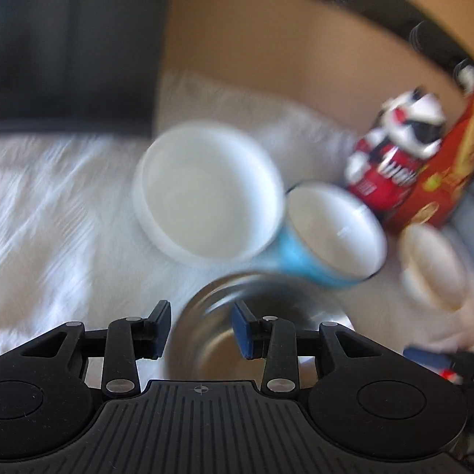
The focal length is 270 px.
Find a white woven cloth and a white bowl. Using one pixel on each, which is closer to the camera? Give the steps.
White woven cloth: pixel (26, 237), depth ≈ 23.4 cm
White bowl: pixel (208, 191), depth ≈ 29.7 cm
Compare the depths: 23.4 < 29.7
Answer: white woven cloth
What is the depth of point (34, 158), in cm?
27.9
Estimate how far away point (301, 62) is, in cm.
32.6
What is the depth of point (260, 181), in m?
0.28
